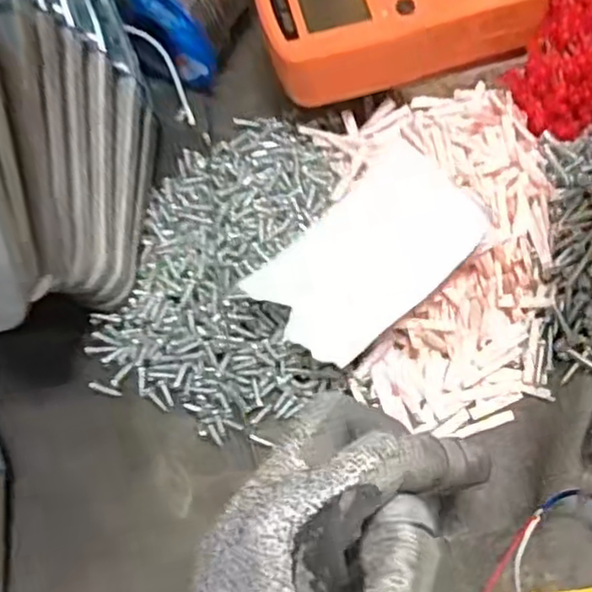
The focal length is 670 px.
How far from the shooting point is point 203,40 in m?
0.350

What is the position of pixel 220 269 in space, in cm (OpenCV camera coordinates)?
(-3.3, -1.1, 32.3)

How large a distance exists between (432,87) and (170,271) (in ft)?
0.512

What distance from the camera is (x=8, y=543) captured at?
0.951 feet

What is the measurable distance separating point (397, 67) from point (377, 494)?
208 millimetres

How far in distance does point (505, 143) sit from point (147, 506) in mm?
230

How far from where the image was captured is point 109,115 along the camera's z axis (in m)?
0.314

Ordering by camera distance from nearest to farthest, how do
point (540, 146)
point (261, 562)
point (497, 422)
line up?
1. point (261, 562)
2. point (497, 422)
3. point (540, 146)

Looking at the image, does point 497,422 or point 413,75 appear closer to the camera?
point 497,422

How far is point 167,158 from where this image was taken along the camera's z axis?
365 mm

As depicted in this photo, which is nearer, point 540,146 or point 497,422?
point 497,422

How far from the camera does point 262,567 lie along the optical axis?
0.179m

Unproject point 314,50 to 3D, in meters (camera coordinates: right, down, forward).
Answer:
(0.011, -0.105, 0.309)

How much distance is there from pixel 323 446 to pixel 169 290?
5.51 inches

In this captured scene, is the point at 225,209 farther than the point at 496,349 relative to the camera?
Yes

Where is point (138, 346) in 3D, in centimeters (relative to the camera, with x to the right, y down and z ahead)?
(-6.9, 2.5, 32.1)

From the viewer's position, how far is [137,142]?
337 mm

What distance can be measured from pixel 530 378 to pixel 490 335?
2.7 centimetres

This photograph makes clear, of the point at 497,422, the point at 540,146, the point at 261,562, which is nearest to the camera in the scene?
the point at 261,562

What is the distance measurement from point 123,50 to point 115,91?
1.02 inches

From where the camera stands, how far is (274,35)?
0.311 metres

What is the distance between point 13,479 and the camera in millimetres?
303

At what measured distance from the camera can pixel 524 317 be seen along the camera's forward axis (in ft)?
0.964
